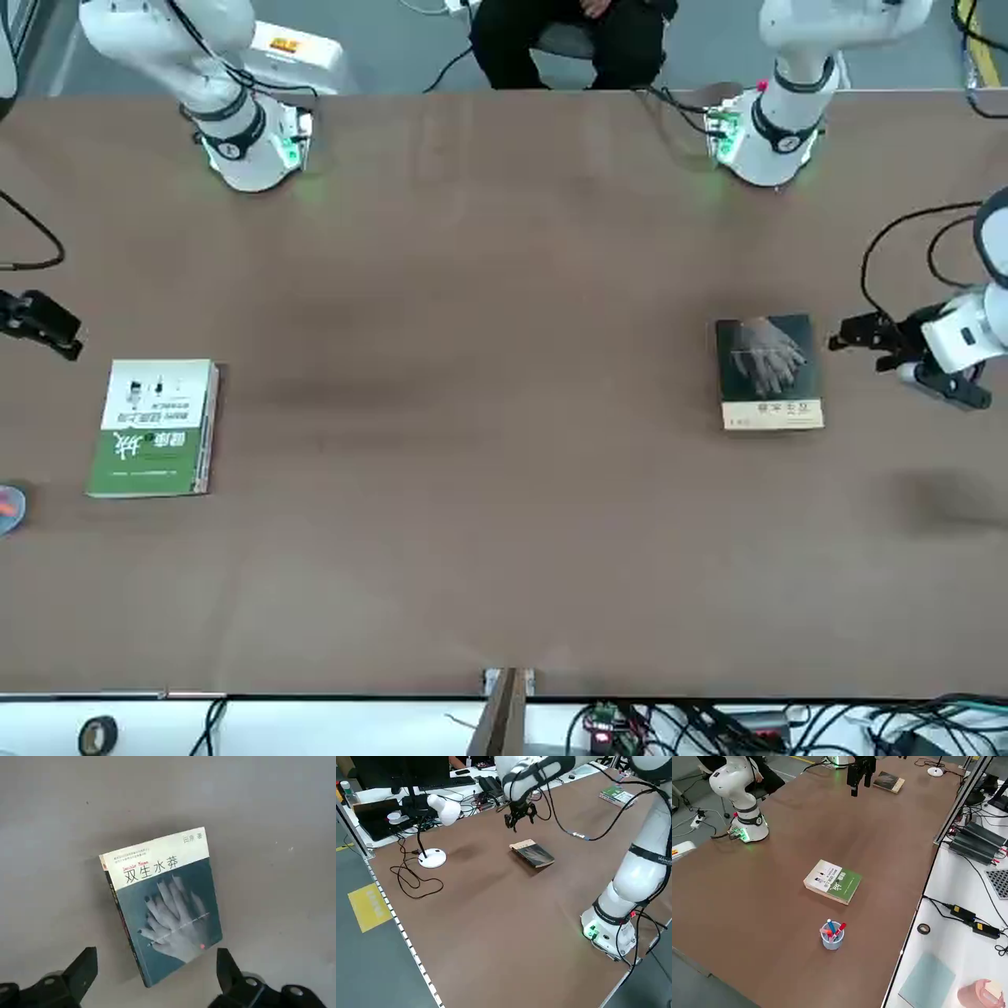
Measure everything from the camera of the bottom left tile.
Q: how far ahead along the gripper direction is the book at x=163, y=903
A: 156 millimetres
